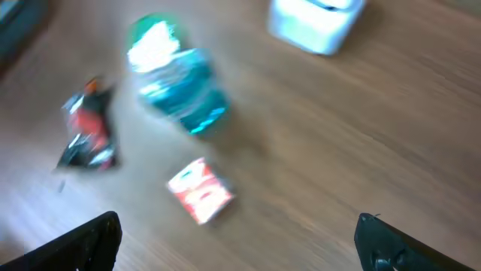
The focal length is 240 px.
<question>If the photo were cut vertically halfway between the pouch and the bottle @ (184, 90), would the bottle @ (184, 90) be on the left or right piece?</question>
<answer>Right</answer>
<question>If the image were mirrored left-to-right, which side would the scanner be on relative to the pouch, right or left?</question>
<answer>Left</answer>
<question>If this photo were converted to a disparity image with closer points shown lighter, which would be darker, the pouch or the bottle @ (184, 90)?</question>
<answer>The pouch</answer>
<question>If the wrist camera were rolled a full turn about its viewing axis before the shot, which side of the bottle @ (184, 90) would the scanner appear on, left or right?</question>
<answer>Right</answer>
